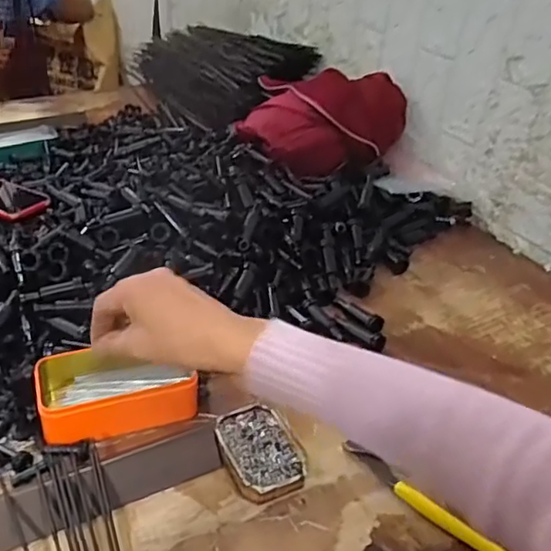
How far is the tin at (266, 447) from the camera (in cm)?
53.6
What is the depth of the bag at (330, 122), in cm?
91.5
